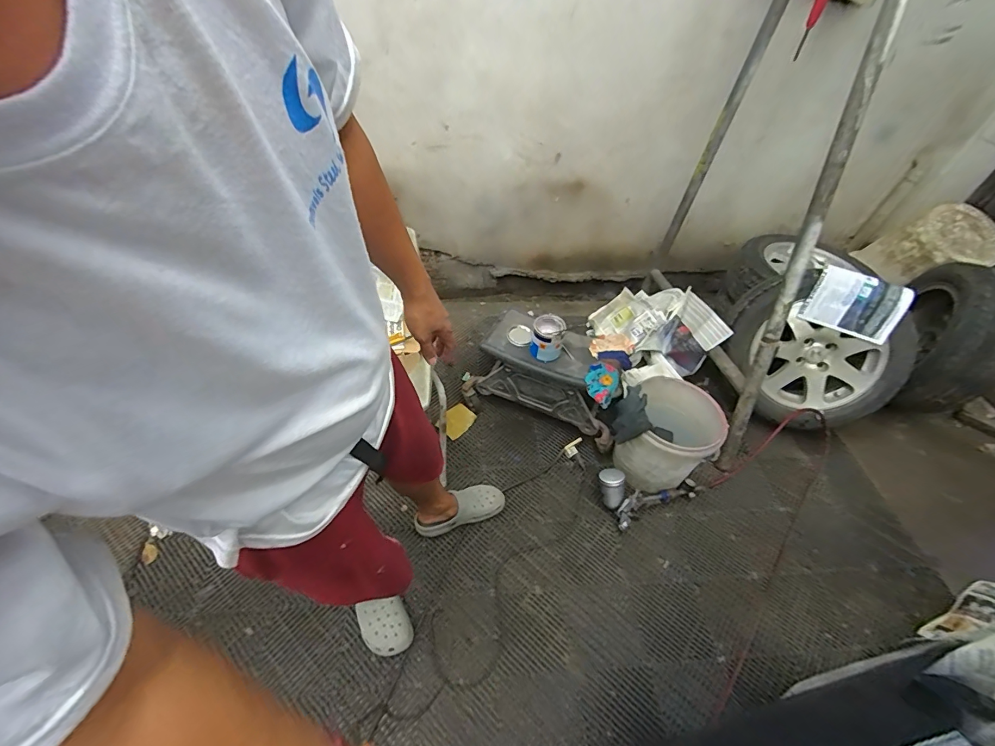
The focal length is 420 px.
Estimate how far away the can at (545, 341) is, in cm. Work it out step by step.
Edge pixels: (547, 313), (547, 362)
Physical span ≈ 16.3 cm
Span in pixels = 362 - 313 = 49 px
Distance from the camera = focal length · physical span / span in pixels = 420 · 16.3 / 49 = 139.7 cm
